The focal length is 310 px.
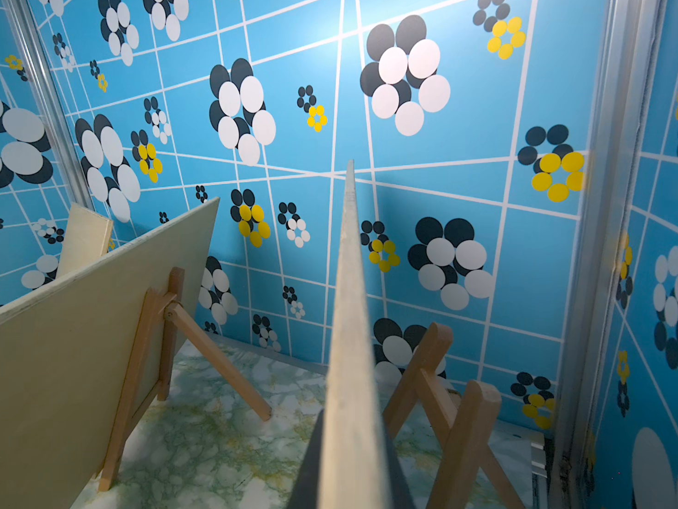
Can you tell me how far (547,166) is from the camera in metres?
0.361

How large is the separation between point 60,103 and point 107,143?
200mm

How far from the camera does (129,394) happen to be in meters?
0.398

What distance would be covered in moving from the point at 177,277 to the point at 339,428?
17.37 inches

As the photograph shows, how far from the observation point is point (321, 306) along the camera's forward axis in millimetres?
587

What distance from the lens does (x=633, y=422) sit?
28.3 cm

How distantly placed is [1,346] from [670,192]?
495 mm

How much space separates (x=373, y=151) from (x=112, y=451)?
0.523 m

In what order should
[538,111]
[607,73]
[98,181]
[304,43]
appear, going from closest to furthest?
[607,73], [538,111], [304,43], [98,181]

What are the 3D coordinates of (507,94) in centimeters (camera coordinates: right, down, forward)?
(19.5, -17.3, 35.8)

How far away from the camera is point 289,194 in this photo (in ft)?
1.790

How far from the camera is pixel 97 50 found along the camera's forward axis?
671 millimetres

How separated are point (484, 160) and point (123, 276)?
0.431 m

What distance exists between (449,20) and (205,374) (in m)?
0.689

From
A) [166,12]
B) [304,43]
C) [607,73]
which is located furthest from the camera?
[166,12]

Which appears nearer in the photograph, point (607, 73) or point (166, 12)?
point (607, 73)

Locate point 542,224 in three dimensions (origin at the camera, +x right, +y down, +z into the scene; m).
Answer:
(0.249, -0.034, 0.381)

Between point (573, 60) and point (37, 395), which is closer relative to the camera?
point (37, 395)

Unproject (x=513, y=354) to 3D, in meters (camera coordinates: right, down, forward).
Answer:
(0.248, 0.132, 0.444)

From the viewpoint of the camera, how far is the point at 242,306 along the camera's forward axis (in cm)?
69.8

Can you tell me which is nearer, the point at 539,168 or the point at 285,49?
the point at 539,168

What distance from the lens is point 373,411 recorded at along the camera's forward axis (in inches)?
2.84

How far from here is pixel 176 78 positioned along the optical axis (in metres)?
0.589
